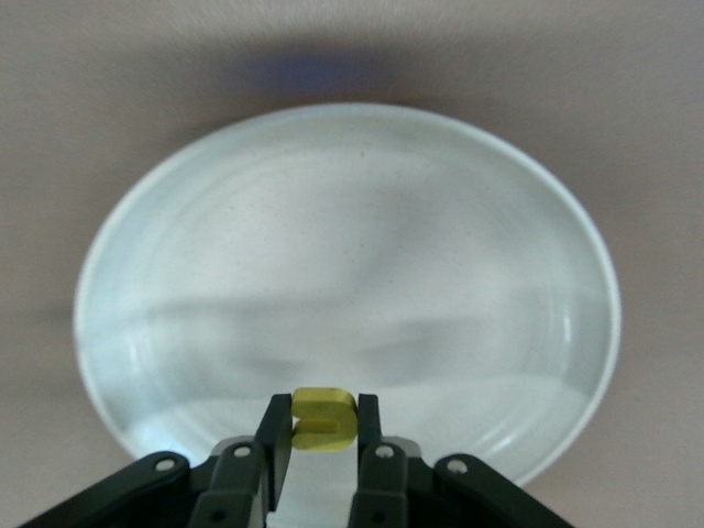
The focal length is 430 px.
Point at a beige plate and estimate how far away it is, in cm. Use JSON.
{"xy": [340, 253], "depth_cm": 16.1}
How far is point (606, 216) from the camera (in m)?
0.16
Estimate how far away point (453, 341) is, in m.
0.18
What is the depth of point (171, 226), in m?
0.15
